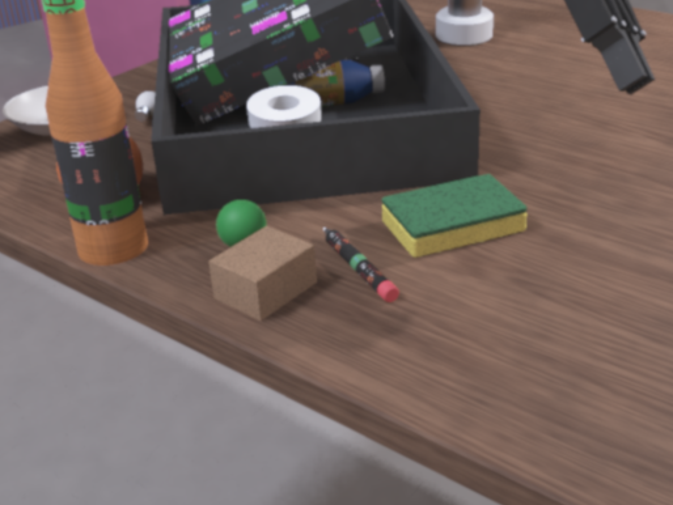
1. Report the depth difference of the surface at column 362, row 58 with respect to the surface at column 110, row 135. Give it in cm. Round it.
Behind the surface at column 110, row 135, at a greater camera distance, sits the surface at column 362, row 58, by 44 cm.
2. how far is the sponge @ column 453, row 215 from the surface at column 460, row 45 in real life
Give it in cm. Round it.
Taking depth into account, the surface at column 460, row 45 and the sponge @ column 453, row 215 are 49 cm apart.
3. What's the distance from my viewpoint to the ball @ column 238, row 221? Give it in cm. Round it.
The z-distance from the camera to the ball @ column 238, row 221 is 79 cm.
